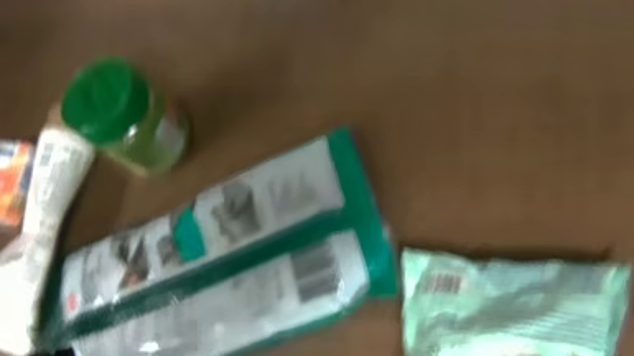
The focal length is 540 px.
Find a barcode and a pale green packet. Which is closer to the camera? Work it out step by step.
Barcode: at (317, 271), depth ≈ 35.6 cm
Pale green packet: at (499, 310), depth ≈ 29.0 cm
Comparison: 29.0 < 35.6
Answer: pale green packet
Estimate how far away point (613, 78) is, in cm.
35.7
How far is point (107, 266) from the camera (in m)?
0.418
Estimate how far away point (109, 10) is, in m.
0.574
